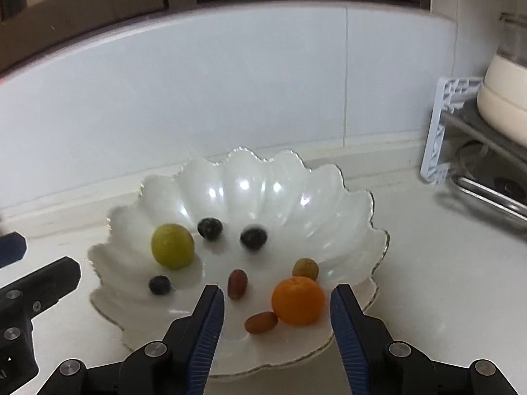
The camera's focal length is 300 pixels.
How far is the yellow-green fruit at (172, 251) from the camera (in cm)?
32.0
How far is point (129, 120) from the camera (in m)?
0.334
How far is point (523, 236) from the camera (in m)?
0.322
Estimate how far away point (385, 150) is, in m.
0.424
